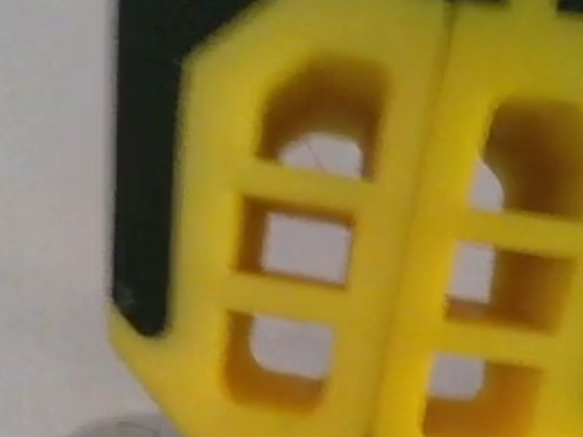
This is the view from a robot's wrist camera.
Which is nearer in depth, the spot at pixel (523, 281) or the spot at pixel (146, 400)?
spot at pixel (523, 281)
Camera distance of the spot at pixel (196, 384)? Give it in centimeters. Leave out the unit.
8.3
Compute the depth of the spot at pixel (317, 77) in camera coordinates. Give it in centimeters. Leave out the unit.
7.6
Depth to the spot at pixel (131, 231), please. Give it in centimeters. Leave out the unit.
7.9
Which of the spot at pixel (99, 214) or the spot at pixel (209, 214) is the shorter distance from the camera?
spot at pixel (209, 214)
